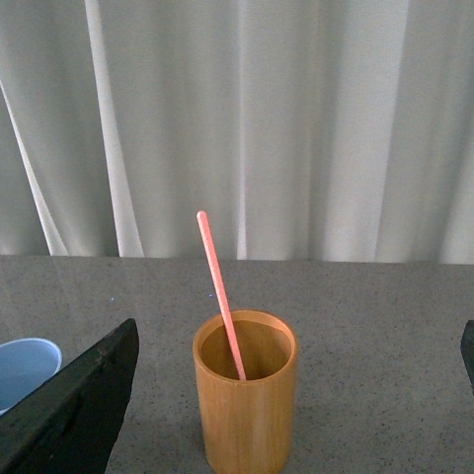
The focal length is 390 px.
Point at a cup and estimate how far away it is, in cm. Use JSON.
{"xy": [245, 415], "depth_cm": 29.0}
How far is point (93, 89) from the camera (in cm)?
55.8
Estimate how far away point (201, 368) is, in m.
0.286
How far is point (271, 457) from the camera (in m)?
0.326
